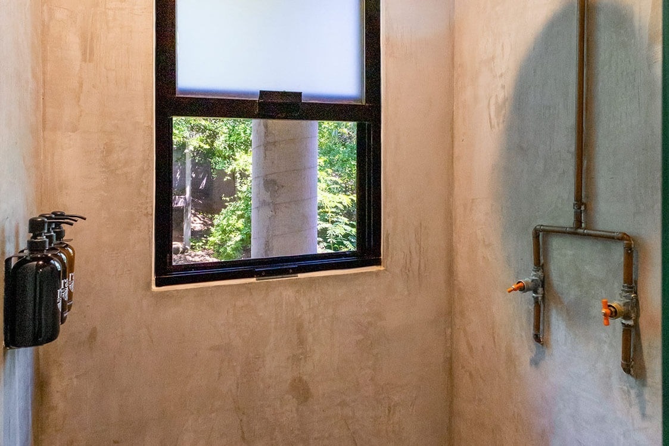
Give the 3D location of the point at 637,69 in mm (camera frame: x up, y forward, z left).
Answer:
(422, 1141, -834)

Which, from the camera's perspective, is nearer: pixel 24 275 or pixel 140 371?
pixel 24 275

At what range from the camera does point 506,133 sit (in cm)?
162

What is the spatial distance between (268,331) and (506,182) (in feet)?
3.63

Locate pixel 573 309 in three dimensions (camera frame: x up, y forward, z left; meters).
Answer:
(-0.28, 1.34, -0.78)

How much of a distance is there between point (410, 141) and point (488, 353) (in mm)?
964

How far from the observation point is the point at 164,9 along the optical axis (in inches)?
59.4

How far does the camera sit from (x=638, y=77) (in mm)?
1138

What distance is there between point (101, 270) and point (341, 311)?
918 mm

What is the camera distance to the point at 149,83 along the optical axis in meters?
1.46

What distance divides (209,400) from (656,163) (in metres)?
1.63

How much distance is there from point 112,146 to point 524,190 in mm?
1481

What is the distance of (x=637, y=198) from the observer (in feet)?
3.76

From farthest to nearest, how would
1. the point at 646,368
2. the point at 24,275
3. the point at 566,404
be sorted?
the point at 566,404, the point at 646,368, the point at 24,275

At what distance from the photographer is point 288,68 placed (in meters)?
1.70

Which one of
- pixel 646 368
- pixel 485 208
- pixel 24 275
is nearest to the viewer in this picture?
pixel 24 275

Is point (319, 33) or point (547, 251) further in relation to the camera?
point (319, 33)

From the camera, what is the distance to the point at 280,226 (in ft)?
6.05

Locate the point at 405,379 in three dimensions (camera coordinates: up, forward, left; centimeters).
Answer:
(-70, 187, -32)

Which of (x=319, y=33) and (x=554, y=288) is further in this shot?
(x=319, y=33)

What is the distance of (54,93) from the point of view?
1352 millimetres

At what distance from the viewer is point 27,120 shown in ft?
3.84

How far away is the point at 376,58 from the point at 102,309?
1454mm
